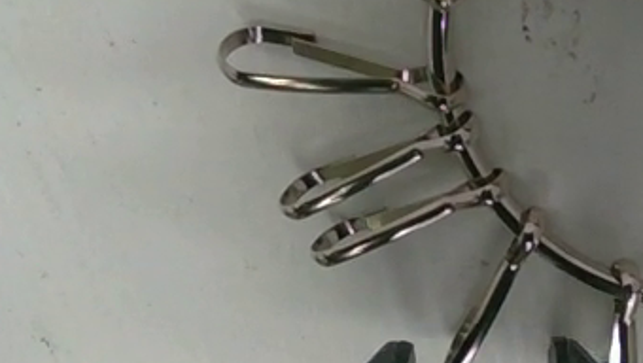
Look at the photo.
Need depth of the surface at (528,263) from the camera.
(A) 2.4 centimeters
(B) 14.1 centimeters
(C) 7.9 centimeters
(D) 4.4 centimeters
(B)
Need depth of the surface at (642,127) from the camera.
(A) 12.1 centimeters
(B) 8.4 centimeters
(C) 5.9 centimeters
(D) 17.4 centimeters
(A)
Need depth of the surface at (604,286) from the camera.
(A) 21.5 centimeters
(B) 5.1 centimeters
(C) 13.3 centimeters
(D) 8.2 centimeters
(C)
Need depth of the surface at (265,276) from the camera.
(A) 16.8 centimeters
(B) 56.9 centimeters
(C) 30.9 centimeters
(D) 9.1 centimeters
(A)
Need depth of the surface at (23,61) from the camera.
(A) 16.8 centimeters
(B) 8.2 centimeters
(A)
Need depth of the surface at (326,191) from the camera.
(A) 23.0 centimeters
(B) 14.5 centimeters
(B)
